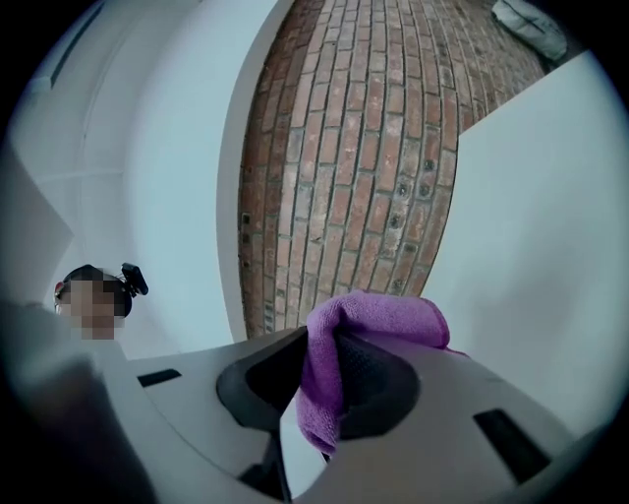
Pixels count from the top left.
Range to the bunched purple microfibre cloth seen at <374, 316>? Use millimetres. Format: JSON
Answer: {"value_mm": 92}
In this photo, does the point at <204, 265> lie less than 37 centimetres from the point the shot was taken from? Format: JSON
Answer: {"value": false}
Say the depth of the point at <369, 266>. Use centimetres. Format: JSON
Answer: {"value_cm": 45.9}
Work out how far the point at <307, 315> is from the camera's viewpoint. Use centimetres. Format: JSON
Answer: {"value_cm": 58.6}
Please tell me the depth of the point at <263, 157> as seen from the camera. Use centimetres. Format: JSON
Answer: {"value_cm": 45.0}
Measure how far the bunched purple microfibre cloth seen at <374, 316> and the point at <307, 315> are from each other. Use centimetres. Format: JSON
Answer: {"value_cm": 54.4}
